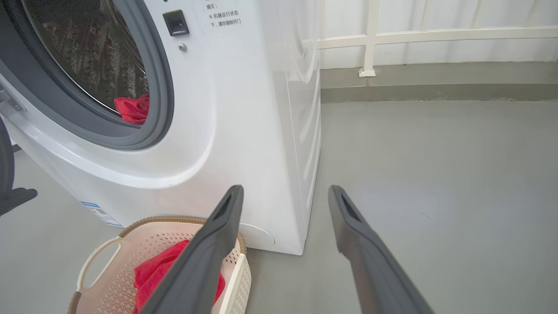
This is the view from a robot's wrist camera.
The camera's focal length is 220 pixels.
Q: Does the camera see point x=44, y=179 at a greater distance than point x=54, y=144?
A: yes
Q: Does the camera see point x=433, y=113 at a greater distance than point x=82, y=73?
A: yes
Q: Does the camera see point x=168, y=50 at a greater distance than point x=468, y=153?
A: no
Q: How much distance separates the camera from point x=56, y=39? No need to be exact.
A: 0.46 m
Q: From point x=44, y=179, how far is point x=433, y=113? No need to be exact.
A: 1.81 m
